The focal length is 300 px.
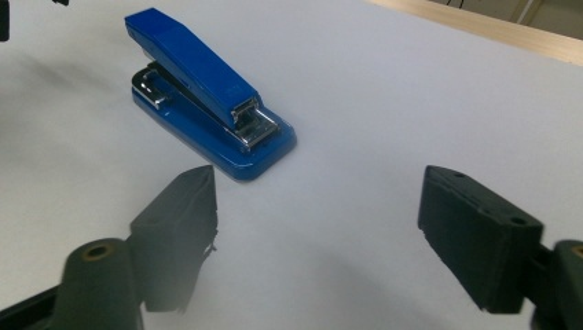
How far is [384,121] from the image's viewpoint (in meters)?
0.203

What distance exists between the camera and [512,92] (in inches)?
8.58

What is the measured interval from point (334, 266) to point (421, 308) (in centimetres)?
4.0

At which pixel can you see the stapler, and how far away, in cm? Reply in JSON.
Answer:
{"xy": [206, 90], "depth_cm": 16.6}

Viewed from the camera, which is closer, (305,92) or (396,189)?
(396,189)

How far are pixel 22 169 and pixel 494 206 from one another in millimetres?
245

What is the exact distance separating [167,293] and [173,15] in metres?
0.335

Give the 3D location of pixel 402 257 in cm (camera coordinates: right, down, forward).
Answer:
(5.3, 4.4, 14.1)

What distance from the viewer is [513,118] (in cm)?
20.0

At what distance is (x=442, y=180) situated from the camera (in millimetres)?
86

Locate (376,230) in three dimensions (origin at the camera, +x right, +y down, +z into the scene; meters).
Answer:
(0.043, 0.033, 0.151)

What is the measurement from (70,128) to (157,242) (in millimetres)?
197

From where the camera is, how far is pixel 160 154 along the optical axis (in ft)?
0.622

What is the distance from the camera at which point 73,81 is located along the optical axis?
0.247 meters

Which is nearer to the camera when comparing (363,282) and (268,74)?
(363,282)

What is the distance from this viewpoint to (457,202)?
7.9cm

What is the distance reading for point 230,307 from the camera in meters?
0.129

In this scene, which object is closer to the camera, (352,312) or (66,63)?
(352,312)
